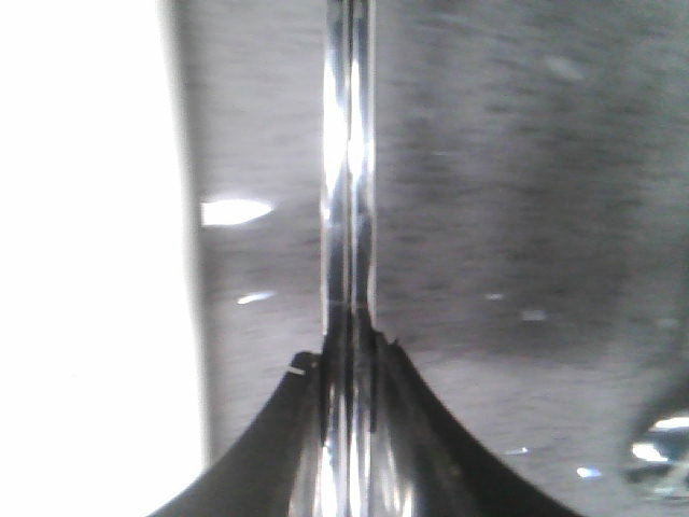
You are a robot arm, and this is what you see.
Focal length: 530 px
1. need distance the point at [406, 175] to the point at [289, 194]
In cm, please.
3.3
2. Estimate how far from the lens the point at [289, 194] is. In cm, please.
14.8
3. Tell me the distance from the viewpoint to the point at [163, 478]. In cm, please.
17.4
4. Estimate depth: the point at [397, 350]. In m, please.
0.115
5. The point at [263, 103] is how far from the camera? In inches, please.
5.6
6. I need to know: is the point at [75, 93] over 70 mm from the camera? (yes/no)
yes
